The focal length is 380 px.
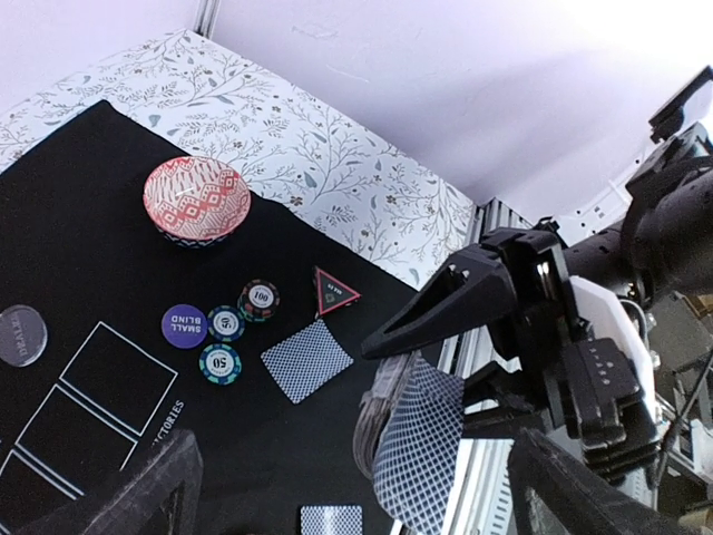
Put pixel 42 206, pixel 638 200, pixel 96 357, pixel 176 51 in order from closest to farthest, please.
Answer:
1. pixel 638 200
2. pixel 96 357
3. pixel 42 206
4. pixel 176 51

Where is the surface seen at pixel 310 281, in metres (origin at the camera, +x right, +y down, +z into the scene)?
(-0.051, 0.022, 0.443)

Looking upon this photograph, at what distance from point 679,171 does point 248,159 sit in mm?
493

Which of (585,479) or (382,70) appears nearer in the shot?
(585,479)

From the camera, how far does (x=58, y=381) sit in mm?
261

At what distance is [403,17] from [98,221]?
0.575 m

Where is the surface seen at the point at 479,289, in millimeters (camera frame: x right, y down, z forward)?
(54, 11, 157)

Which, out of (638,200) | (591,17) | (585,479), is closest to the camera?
(585,479)

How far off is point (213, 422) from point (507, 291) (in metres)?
0.285

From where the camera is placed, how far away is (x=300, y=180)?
530mm

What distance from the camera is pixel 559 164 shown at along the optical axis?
0.653 meters

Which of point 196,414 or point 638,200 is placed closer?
point 638,200

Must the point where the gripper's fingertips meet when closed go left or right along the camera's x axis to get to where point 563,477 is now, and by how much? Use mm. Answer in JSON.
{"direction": "right", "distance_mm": 46}

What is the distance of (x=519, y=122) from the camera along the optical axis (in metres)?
0.630

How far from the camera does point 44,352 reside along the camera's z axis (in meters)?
0.266

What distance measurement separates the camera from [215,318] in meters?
0.366

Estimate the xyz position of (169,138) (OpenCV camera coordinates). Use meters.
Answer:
(-0.256, -0.173, 0.468)

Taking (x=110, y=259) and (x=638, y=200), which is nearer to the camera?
(x=638, y=200)

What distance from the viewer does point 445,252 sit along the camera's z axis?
57.9cm

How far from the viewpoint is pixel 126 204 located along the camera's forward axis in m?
0.386

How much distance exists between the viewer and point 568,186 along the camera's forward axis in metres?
0.677

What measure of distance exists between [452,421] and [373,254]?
1.166ft

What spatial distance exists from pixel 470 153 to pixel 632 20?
0.410 meters

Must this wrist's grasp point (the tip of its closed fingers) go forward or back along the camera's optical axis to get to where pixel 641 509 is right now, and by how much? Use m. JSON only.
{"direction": "back", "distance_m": 0.046}

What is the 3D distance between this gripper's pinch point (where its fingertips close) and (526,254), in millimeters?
117

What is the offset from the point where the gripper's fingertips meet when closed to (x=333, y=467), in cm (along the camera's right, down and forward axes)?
(-2.0, 14.8, 24.1)

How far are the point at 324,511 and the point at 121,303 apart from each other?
28.0 centimetres
